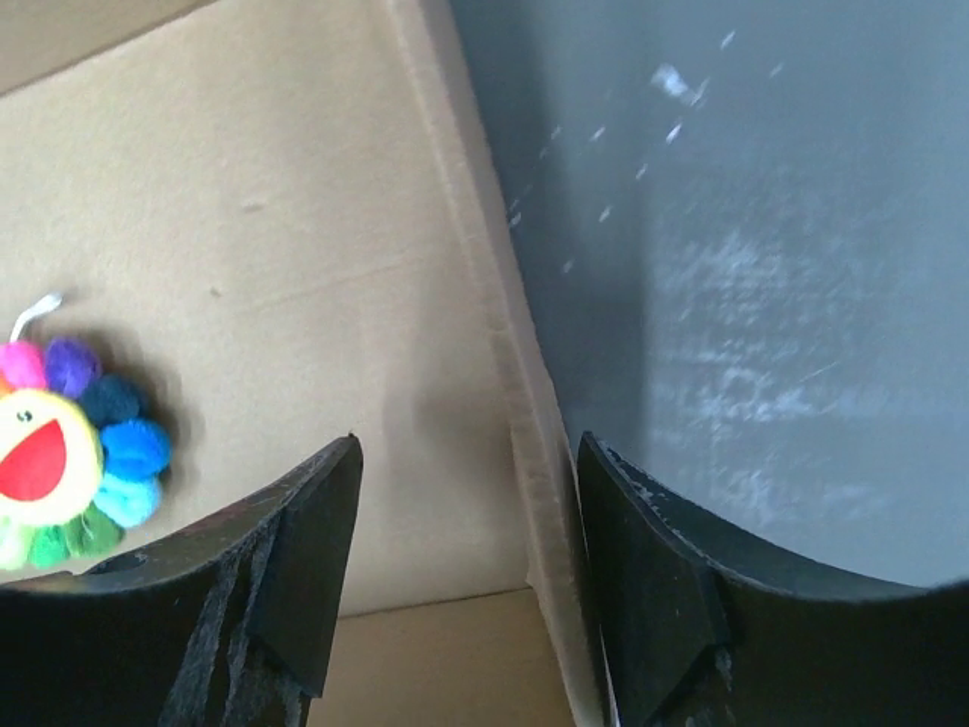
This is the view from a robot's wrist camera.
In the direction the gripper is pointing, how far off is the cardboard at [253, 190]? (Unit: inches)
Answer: Approximately 2.4 inches.
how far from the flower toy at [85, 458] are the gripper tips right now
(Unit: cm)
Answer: Approximately 10.9 centimeters.
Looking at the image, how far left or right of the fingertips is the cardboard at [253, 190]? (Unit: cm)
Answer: Left by 6.0 centimeters.
